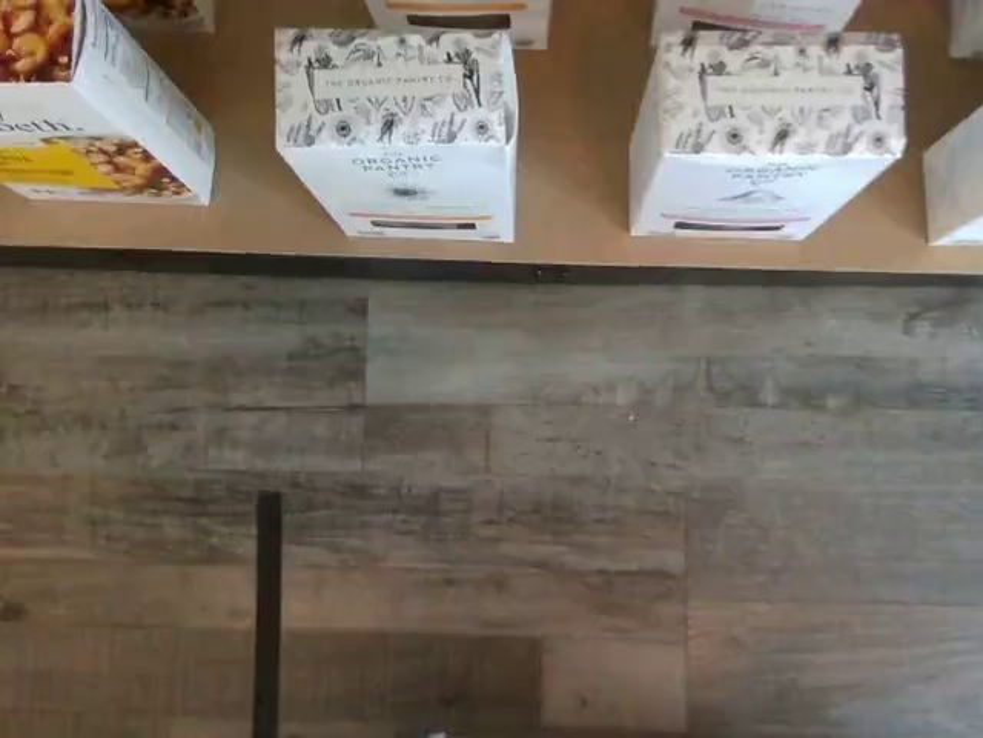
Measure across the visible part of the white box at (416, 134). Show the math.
Real size ≈ 12.3 cm
Edges: (277, 132), (516, 137)
Size in the image = √((516 − 277)² + (137 − 132)²) = 239 px
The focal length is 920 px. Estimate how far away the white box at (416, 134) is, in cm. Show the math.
Depth = focal length × real size ÷ size in the image = 920 × 12.3 ÷ 239 = 47.3 cm
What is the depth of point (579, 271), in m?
0.68
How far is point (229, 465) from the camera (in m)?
0.72
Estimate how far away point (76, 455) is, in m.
0.72
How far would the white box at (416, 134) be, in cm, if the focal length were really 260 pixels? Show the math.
Depth = focal length × real size ÷ size in the image = 260 × 12.3 ÷ 239 = 13.4 cm
